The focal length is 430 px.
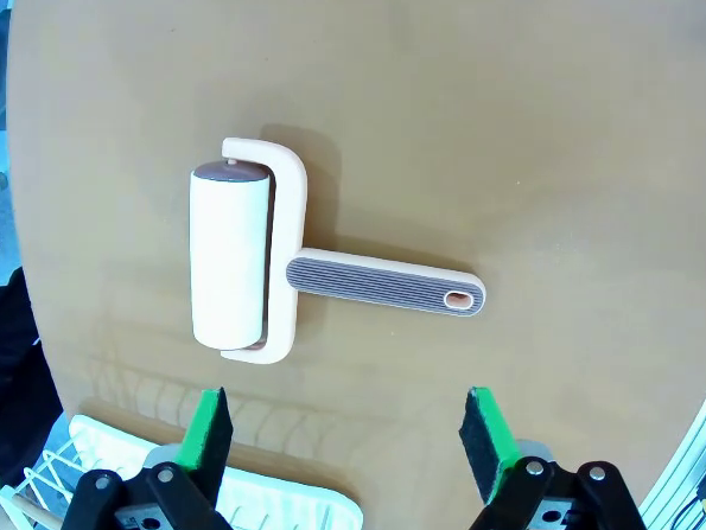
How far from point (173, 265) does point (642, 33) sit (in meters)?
0.332

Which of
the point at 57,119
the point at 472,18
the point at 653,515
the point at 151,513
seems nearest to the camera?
the point at 151,513

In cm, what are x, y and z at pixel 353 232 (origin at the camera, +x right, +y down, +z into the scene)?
(0.0, -1.9, 25.3)

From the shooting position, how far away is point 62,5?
0.222 meters

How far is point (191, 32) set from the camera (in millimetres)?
221

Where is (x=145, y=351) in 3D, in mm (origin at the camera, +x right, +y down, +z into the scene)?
(-167, 68, 313)

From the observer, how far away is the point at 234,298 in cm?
23.1

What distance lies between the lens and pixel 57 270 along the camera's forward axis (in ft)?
0.991

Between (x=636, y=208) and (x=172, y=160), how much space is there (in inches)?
11.37

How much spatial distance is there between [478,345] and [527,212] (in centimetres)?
9.2

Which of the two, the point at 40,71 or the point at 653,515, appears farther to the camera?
the point at 653,515

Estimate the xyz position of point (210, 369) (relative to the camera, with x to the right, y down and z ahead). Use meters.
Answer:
(-0.108, 0.078, 0.306)

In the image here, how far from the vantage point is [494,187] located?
231 mm

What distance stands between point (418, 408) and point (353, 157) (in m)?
0.180

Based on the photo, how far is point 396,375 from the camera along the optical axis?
28.7 centimetres

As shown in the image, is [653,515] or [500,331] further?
[653,515]

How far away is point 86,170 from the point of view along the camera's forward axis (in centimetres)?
26.5

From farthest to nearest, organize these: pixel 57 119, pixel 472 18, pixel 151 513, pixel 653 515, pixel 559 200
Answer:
pixel 653 515 > pixel 57 119 > pixel 559 200 > pixel 472 18 > pixel 151 513

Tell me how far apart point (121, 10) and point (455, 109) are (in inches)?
8.87

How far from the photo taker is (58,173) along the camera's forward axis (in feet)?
0.886

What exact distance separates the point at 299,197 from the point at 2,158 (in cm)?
163.7

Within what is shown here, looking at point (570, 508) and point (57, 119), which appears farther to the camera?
point (57, 119)

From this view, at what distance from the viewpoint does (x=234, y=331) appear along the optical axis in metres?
0.240
